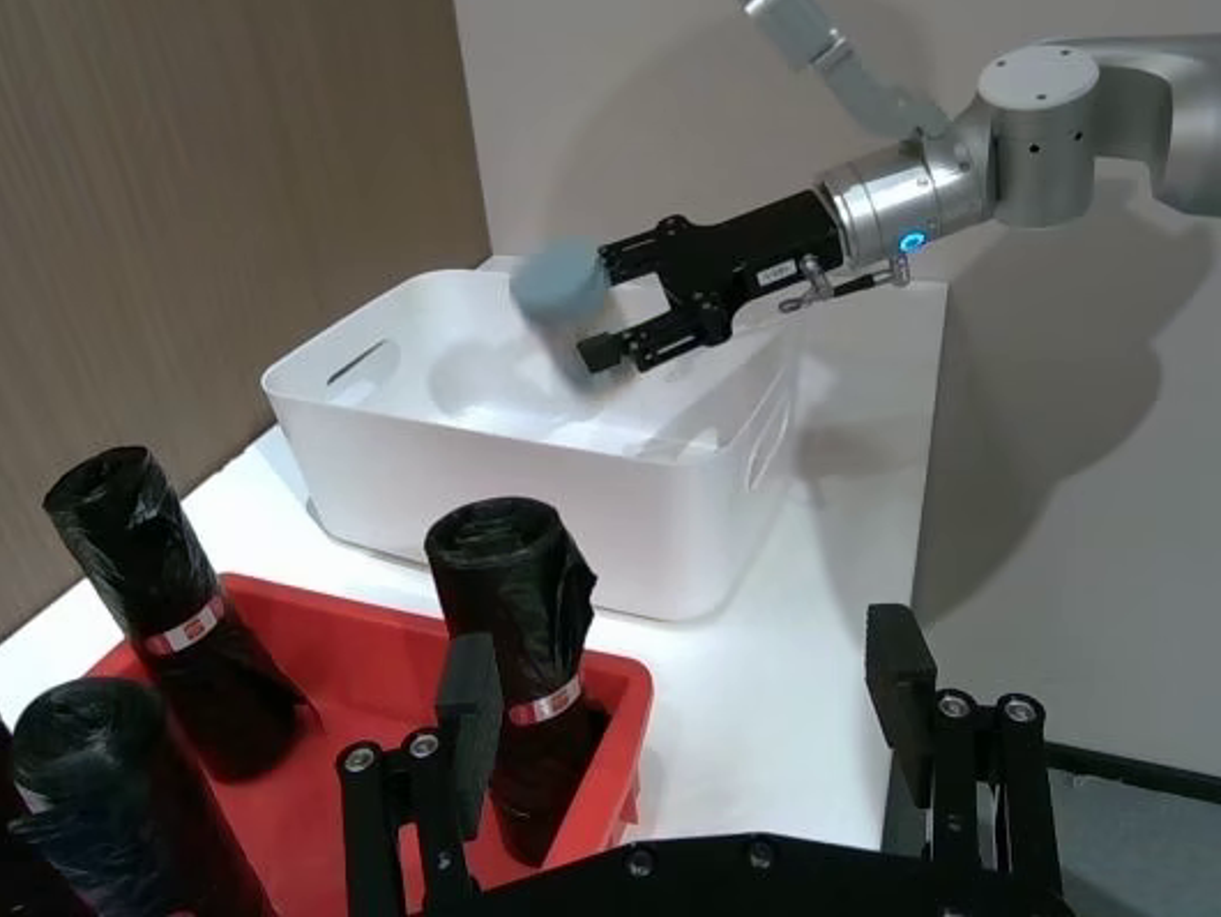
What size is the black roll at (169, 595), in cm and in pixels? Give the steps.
Actual size ~ 16.4 cm
Opposite edges: (85, 461), (274, 764)
Size in pixels = sqrt((274 - 85)**2 + (764 - 461)**2) = 357 px
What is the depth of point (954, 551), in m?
1.05
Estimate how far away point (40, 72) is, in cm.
51.4
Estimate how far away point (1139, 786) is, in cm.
116.8
